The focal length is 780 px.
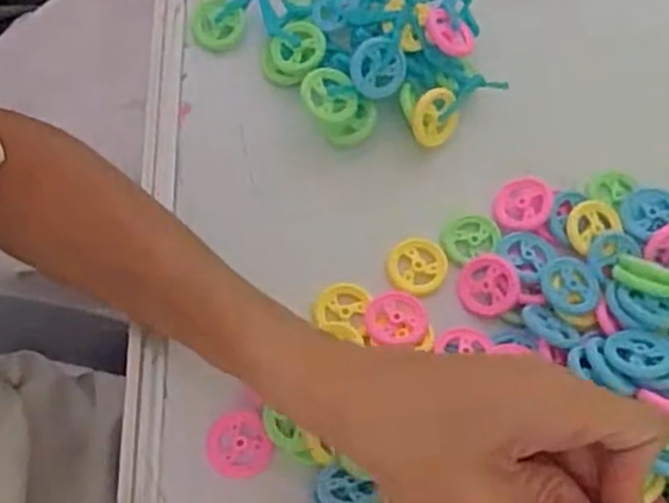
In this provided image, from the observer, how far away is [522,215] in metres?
0.395

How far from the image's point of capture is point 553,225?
0.397 meters

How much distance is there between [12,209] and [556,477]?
0.255 metres

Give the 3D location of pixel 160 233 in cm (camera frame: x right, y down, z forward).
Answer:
(-7.0, -0.7, 31.5)

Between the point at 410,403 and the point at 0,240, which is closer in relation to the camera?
the point at 410,403

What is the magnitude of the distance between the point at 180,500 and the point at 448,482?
0.145 m

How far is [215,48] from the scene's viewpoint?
17.17 inches

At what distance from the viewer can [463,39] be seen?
0.407 meters

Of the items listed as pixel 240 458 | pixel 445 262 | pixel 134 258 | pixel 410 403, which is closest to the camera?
pixel 410 403

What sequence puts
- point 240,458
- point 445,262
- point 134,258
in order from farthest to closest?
point 445,262 > point 240,458 > point 134,258

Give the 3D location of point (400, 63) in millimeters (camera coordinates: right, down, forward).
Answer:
(33, -96, 399)

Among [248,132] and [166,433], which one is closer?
[166,433]

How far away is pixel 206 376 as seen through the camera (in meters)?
0.361

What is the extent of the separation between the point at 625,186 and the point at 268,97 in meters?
0.196

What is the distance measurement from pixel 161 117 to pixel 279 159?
6.7cm

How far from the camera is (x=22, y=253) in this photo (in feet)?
1.199

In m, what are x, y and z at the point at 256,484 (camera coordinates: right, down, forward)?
(-0.034, 0.104, 0.346)

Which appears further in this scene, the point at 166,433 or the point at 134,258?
the point at 166,433

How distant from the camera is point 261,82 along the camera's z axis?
43.0 cm

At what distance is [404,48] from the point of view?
1.343 feet

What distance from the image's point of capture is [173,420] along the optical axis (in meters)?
0.358

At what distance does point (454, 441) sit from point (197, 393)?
0.491 feet

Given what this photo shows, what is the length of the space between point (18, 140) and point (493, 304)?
0.238m
